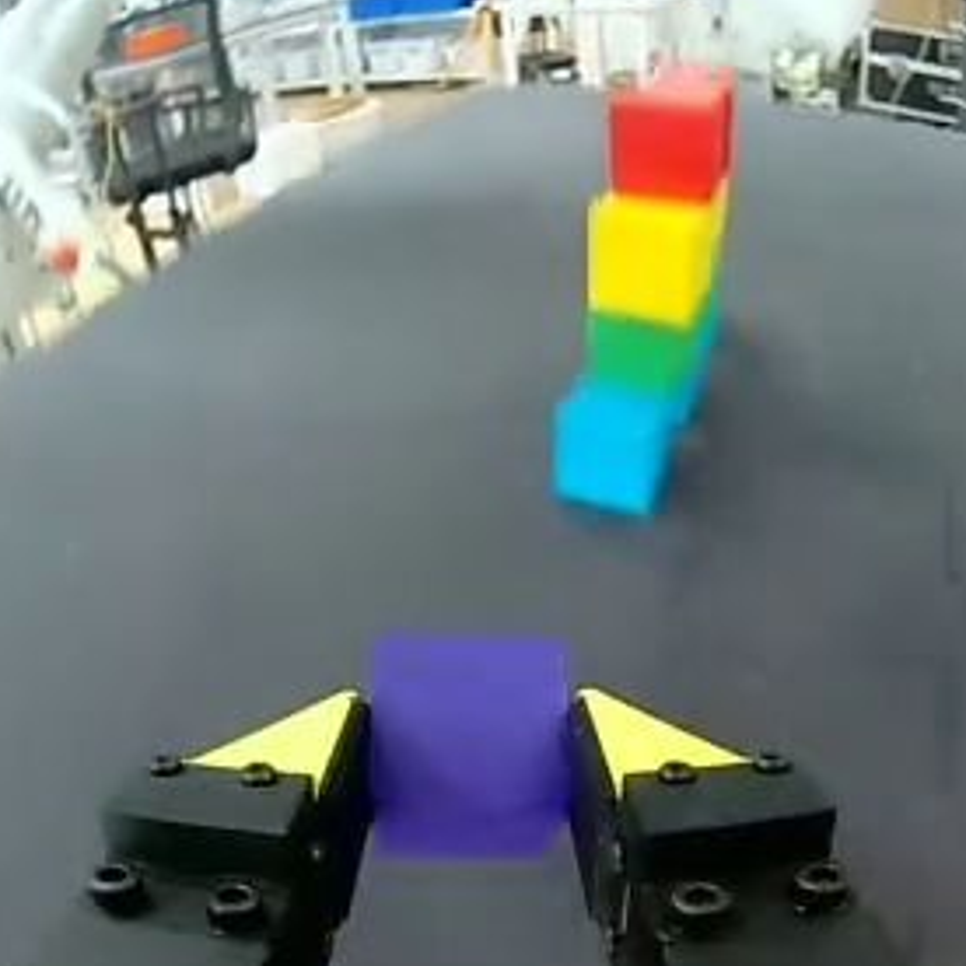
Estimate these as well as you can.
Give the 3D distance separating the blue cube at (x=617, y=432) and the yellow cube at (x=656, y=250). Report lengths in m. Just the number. 0.055
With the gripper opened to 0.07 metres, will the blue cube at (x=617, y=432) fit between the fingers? Yep.
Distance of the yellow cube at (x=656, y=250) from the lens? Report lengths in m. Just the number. 0.201
